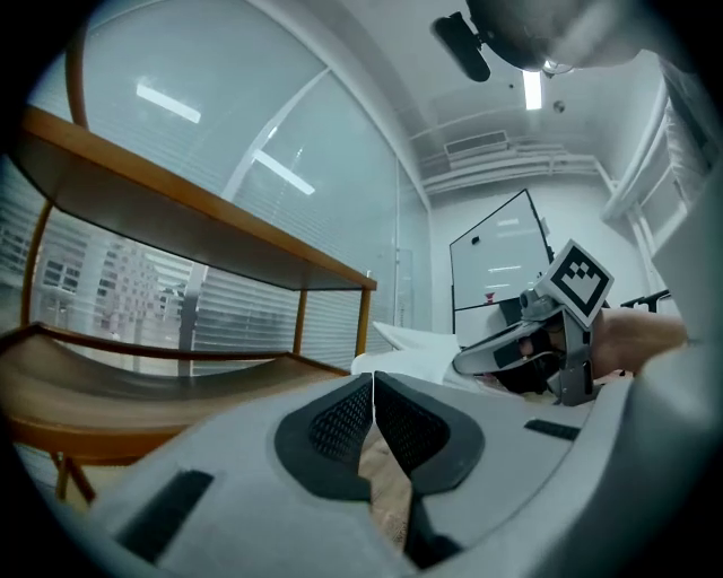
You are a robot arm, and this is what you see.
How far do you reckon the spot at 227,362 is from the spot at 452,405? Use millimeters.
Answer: 486 millimeters
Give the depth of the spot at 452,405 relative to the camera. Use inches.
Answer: 2.4 inches
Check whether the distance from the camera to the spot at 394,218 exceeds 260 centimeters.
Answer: no
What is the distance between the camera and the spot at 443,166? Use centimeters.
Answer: 207.6 centimeters
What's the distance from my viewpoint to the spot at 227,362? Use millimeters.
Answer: 338 millimeters
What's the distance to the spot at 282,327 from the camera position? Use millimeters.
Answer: 538 millimeters
